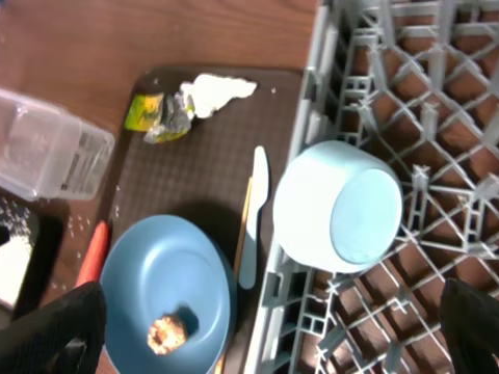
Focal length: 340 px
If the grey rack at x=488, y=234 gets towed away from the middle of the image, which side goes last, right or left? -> left
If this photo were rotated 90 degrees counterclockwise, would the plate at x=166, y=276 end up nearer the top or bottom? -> bottom
